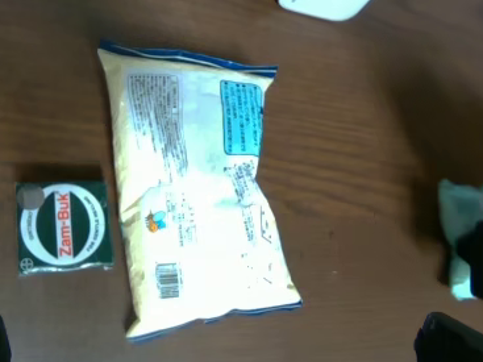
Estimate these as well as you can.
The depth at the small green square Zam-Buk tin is 295 millimetres.
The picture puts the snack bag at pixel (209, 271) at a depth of 305 millimetres.
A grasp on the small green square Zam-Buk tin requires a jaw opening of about 59 millimetres.
